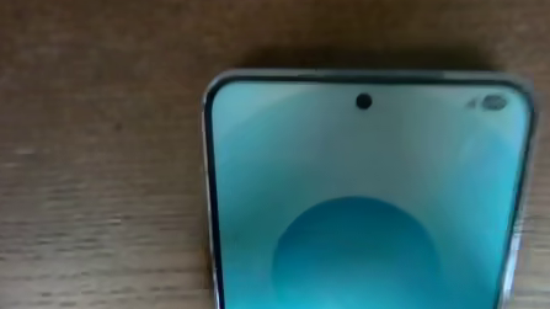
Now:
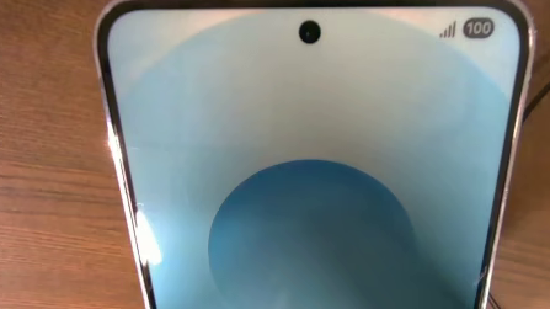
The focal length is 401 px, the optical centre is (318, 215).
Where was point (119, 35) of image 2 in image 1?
moved
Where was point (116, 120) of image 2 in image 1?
moved
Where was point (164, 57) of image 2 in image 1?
moved
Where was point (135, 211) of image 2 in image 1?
moved
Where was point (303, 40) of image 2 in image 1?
moved
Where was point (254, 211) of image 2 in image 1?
moved
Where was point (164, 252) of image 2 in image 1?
moved
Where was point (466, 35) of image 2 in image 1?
moved
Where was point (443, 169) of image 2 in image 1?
moved
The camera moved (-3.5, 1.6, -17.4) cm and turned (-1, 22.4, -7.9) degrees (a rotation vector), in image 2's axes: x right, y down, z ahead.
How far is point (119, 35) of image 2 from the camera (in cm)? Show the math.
Match in image 1: it moved, so can't triangulate
Depth ≈ 6.5 cm
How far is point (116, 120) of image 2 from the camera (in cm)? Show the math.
Match in image 1: it moved, so can't triangulate
Depth ≈ 7.0 cm
